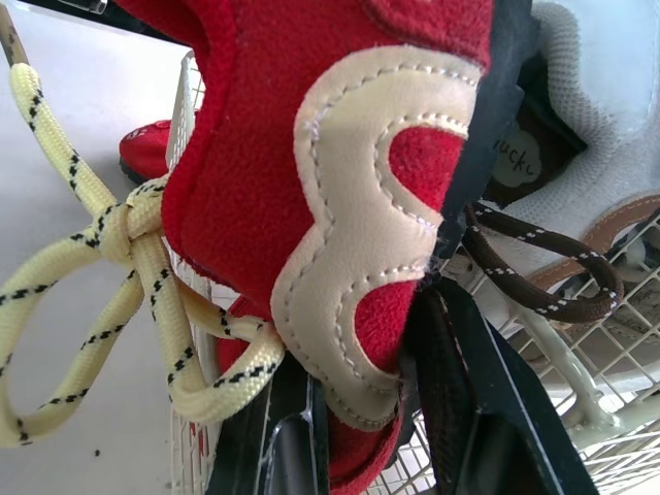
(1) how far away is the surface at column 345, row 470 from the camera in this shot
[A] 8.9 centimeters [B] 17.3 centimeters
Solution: A
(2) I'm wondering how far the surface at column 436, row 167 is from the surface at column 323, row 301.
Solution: 2.6 centimeters.
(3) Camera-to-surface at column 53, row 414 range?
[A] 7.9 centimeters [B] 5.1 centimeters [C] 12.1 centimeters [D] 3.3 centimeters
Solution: A
